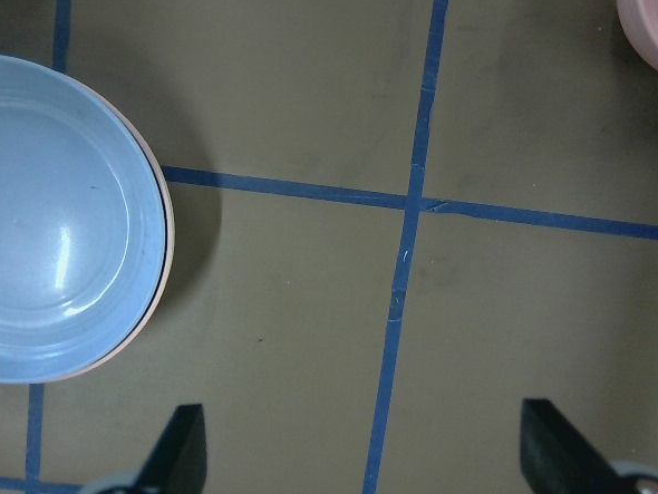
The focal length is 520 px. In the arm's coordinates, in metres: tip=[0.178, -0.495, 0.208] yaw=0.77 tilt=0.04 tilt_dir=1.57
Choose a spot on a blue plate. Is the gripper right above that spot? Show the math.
Blue plate: at (65, 221)
Going straight down, the gripper lands at: (332, 290)
Offset right in the picture: about -0.178 m
Offset up in the picture: about 0.053 m
Picture right, in the arm's axes = (cos(yaw), sin(yaw)) = (cos(0.77), sin(0.77)) = (0.718, 0.696)
Picture up, in the arm's axes = (-sin(yaw), cos(yaw)) = (-0.696, 0.718)
Move = offset right * picture right + offset up * picture up = -0.178 * (0.718, 0.696) + 0.053 * (-0.696, 0.718) = (-0.165, -0.086) m
Goal = tip + move = (0.178, -0.495) + (-0.165, -0.086) = (0.013, -0.581) m
Length of the move = sqrt((-0.165)^2 + (-0.086)^2) = 0.186 m
Lined up (within 0.02 m)? 0.186 >= 0.02, so no
